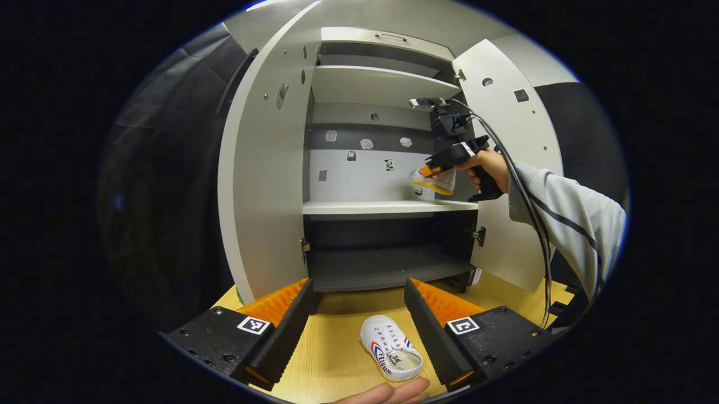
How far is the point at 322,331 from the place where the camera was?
31.4cm

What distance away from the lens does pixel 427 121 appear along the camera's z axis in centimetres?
67.2

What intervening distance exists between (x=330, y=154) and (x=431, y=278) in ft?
1.824

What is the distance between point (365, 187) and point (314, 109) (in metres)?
0.401

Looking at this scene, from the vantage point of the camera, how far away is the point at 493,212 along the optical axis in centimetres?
35.5

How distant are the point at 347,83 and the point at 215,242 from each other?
2.971 feet

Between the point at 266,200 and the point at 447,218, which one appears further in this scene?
the point at 447,218

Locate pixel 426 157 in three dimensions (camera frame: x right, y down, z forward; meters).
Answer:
(0.281, -0.215, 0.689)

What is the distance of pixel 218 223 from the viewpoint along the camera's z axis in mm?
638

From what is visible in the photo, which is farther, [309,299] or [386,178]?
[386,178]

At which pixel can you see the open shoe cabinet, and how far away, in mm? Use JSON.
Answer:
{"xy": [387, 207], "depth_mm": 374}

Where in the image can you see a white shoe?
[391,348]

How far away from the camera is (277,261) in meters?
0.182

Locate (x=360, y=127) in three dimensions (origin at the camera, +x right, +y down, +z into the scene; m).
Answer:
(0.004, -0.327, 0.625)

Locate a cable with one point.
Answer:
[528,196]

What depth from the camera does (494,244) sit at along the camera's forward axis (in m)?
0.343

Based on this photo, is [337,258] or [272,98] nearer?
[272,98]

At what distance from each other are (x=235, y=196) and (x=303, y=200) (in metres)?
0.406

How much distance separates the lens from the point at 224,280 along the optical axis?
1.972 ft

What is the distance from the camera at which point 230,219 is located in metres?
0.100
